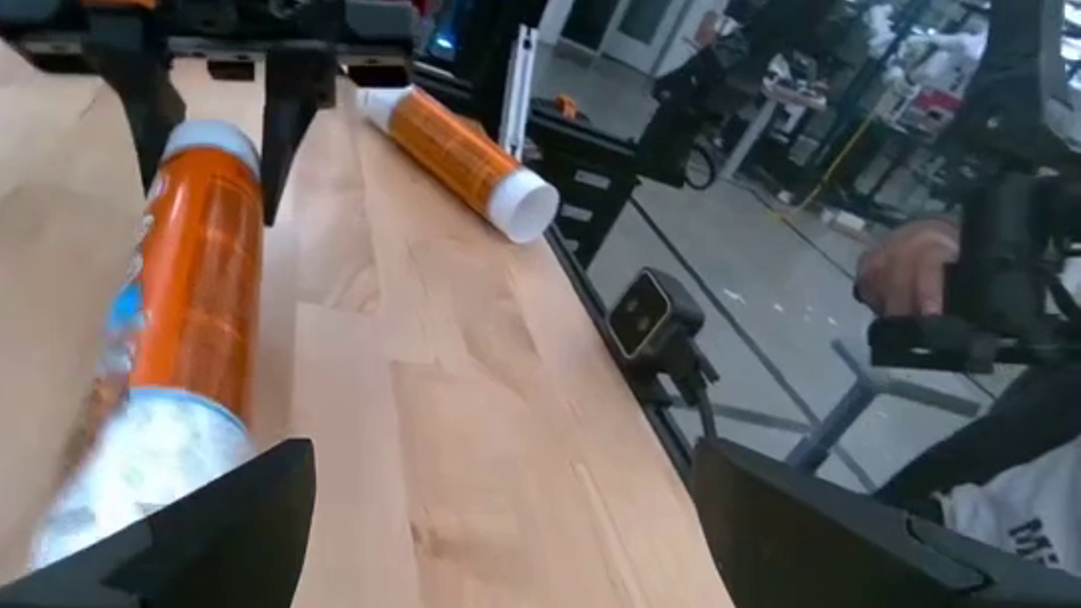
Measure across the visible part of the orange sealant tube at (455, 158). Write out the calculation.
Real size ≈ 5.0 cm
Endpoints: (439, 179), (478, 129)
Apparent size = √((478 - 439)² + (179 - 129)²) = 63 px
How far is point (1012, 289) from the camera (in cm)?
27.2
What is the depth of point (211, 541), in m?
0.07
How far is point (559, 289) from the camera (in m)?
0.46
